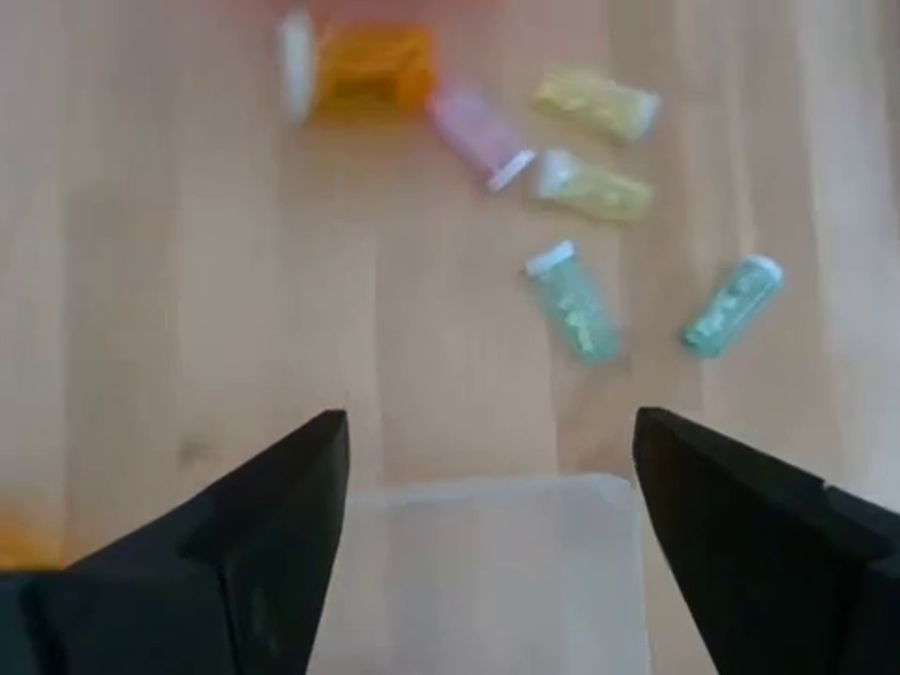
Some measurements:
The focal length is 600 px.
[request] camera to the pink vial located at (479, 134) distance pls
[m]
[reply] Maybe 0.312 m.
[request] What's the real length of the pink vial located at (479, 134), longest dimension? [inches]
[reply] Best guess, 2.4 in.
